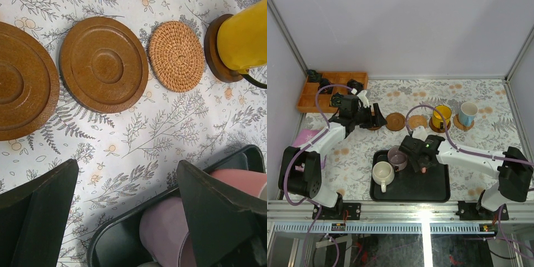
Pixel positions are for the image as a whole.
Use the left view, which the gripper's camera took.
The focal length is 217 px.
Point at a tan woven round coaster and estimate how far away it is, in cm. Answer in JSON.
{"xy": [176, 56], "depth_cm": 30.3}
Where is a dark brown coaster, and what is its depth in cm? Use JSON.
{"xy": [214, 46], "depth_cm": 33.4}
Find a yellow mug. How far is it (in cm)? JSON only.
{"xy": [256, 33], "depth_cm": 27.7}
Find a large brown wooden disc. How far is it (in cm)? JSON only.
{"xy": [3, 80], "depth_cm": 20.4}
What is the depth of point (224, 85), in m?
0.364
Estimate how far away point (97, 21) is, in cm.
24.0
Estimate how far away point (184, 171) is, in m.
0.130
